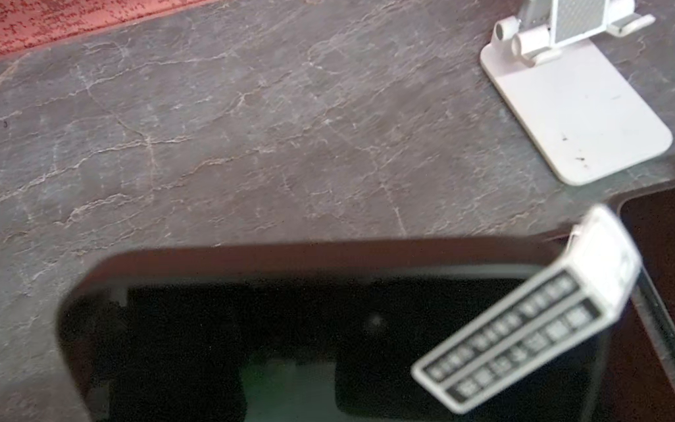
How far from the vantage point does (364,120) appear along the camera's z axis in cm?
29.3

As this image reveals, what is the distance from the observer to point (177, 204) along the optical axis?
0.278 meters

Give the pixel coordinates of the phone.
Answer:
[317,369]

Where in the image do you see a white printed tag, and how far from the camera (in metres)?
(516, 342), 0.050 metres

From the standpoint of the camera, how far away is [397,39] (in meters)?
0.328

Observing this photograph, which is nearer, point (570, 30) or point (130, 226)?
point (570, 30)

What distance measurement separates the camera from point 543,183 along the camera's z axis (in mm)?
254

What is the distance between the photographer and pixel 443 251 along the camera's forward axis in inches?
1.97

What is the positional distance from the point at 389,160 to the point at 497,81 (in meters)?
0.082

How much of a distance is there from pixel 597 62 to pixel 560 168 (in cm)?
8.0

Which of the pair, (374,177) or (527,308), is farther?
(374,177)

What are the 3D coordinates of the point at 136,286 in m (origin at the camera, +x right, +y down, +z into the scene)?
(-0.024, 0.008, 0.052)

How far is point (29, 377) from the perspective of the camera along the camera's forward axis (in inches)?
9.08

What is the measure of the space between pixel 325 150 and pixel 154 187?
111 mm

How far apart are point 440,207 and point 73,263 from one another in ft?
0.720

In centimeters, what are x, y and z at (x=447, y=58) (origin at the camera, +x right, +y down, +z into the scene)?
(7.5, -9.4, 31.3)

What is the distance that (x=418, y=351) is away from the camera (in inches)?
2.06

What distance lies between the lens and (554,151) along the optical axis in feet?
0.832

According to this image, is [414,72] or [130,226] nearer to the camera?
[130,226]
